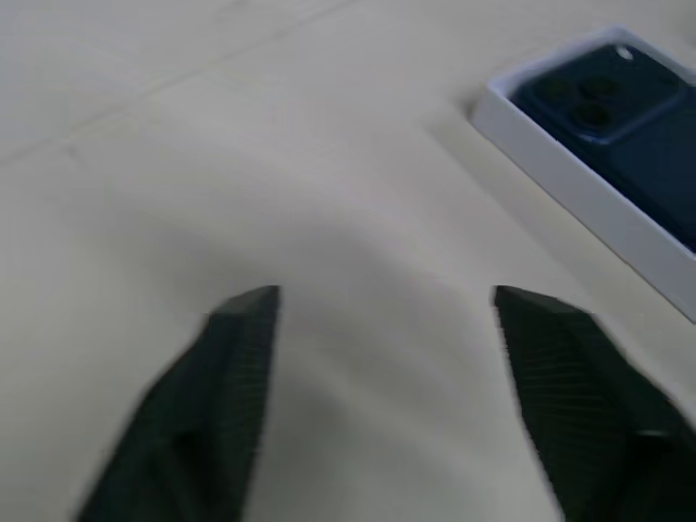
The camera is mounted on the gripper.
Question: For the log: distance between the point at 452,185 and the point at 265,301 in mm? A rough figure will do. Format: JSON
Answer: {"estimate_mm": 98}

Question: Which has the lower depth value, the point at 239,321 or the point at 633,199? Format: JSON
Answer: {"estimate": "point at 239,321"}

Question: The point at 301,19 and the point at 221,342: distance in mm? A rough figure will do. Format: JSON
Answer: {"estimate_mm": 184}

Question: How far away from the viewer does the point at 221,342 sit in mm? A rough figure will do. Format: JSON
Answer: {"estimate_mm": 70}

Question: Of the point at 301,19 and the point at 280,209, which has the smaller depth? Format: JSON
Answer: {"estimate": "point at 280,209"}

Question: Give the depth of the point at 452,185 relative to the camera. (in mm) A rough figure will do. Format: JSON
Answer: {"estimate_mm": 160}

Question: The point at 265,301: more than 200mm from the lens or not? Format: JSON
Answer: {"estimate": false}

